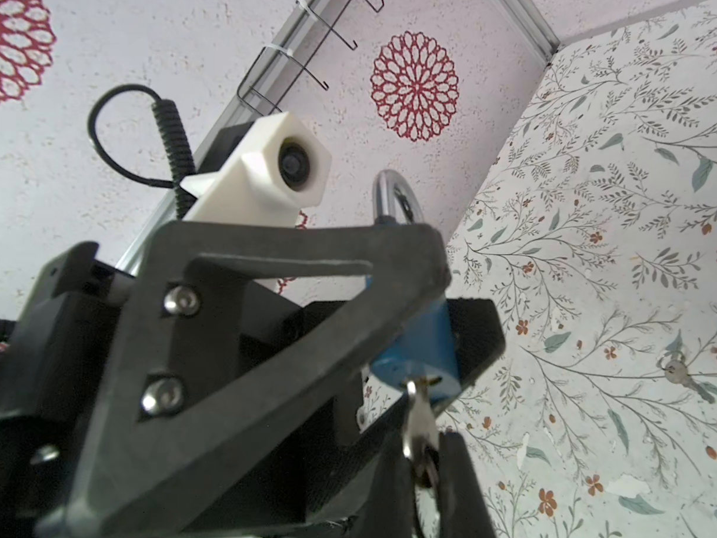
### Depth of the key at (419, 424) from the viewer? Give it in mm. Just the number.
94

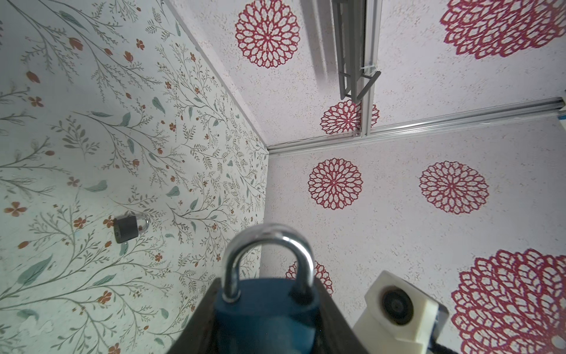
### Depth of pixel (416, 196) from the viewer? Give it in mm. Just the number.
650

